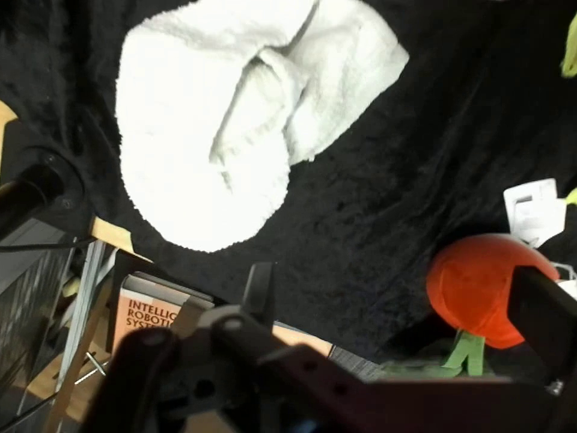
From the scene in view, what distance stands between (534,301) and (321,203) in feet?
0.661

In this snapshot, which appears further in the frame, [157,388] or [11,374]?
[11,374]

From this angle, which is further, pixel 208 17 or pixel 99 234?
pixel 99 234

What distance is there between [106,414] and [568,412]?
83mm

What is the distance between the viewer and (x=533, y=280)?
5.54 inches

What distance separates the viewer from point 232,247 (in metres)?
0.361

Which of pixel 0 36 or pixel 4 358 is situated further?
pixel 4 358

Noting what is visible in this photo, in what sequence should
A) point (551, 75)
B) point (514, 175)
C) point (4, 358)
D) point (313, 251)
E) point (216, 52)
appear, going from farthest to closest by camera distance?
1. point (4, 358)
2. point (313, 251)
3. point (514, 175)
4. point (551, 75)
5. point (216, 52)

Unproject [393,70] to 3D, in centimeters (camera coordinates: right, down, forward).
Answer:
(6.4, -8.9, 26.6)

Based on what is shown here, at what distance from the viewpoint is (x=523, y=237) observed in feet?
1.022

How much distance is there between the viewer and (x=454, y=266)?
0.937 feet

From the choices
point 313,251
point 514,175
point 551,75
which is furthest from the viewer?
point 313,251

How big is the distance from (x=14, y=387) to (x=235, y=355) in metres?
1.863

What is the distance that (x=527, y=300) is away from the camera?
144mm

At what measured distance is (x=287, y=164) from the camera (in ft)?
0.819

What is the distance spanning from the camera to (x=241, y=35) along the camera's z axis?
232 mm

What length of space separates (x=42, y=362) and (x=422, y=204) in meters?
1.916

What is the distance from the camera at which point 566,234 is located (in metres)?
0.306

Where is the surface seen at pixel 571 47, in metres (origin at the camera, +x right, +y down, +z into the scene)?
(0.162, -0.096, 0.245)

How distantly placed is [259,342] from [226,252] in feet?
0.860

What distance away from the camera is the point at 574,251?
0.311 m

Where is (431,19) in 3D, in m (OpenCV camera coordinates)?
(0.083, -0.115, 0.253)

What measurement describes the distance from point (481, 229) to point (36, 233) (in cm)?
115.1
